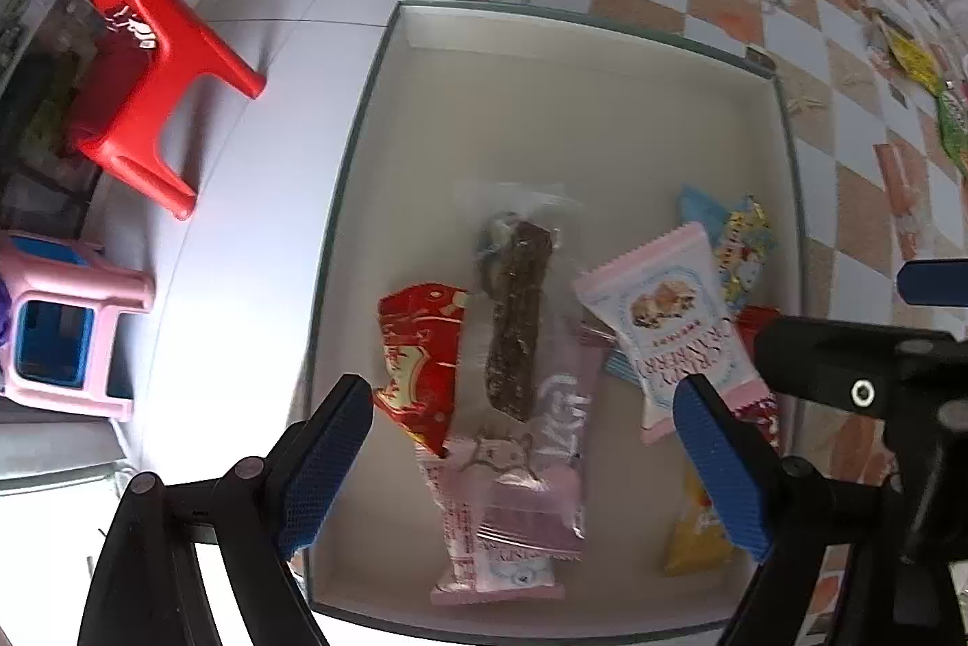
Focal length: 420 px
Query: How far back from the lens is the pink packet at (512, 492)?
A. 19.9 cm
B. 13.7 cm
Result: B
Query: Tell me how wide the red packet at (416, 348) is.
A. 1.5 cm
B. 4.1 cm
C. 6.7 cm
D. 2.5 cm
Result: D
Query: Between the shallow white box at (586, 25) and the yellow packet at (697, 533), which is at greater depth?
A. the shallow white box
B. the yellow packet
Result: A
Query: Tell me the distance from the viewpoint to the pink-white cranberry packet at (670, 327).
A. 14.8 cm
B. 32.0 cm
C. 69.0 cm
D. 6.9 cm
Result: A
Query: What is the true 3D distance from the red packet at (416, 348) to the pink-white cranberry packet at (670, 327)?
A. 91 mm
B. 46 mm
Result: A
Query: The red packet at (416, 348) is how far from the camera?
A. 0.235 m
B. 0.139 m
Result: B
